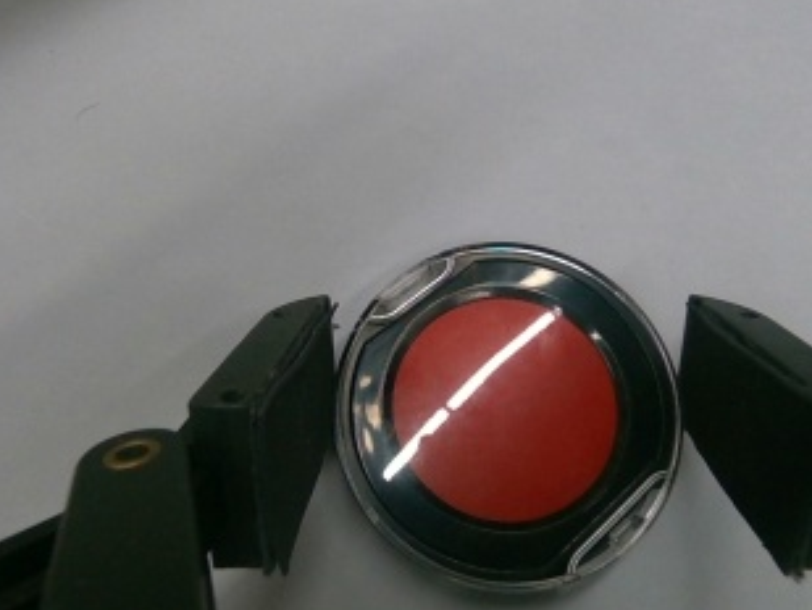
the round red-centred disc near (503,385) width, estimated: 3.4 cm.
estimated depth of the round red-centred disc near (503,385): 8.9 cm.
